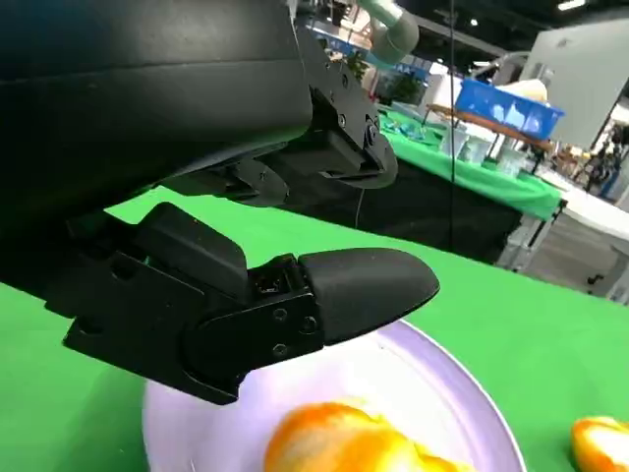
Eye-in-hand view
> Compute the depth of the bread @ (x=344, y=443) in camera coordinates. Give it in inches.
5.4in
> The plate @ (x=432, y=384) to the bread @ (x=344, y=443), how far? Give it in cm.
13.6cm
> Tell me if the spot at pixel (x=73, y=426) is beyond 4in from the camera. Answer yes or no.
yes
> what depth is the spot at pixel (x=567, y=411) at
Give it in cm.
28.9cm
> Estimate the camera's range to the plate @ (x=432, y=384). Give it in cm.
25.4cm
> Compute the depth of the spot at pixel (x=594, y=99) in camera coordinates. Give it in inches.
41.8in
